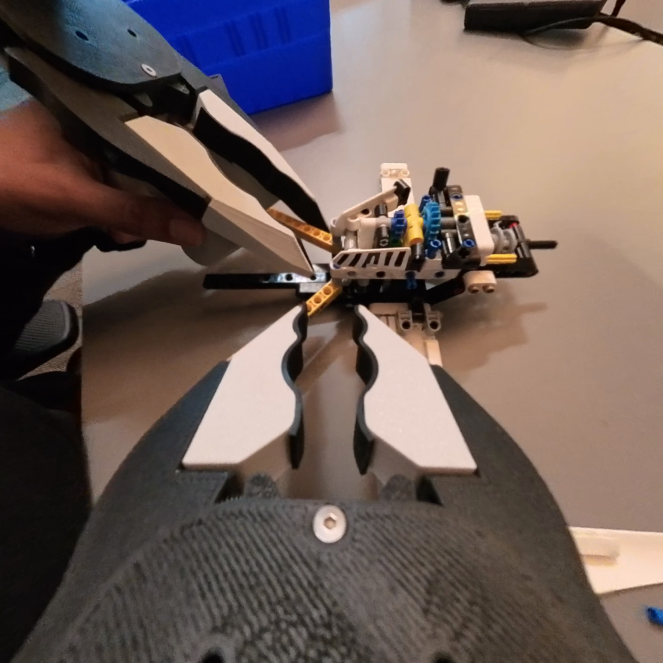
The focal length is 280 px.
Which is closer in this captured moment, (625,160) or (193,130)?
(193,130)

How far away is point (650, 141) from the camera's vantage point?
218 millimetres

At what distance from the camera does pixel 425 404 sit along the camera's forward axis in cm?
7.8

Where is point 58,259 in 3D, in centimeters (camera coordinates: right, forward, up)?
(-17.6, 17.9, 4.6)

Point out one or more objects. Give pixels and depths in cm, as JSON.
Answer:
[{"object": "blue bin", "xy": [258, 54], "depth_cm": 27.3}]

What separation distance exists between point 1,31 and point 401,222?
6.52 inches

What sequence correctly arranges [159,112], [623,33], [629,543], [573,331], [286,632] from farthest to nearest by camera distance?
[623,33], [573,331], [159,112], [629,543], [286,632]

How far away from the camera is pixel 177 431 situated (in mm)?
70

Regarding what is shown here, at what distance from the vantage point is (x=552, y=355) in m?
0.161

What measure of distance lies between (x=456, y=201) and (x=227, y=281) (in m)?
0.152

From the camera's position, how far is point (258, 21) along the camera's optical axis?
0.252m

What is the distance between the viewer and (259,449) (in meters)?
0.066

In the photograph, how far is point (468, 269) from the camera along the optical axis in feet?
0.489

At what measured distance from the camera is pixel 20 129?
0.127 meters

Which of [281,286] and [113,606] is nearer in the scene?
[113,606]

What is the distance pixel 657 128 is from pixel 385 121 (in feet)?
0.721

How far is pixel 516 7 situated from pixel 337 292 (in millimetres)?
391

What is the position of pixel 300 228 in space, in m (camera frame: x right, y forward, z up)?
(-0.020, 0.176, 0.065)
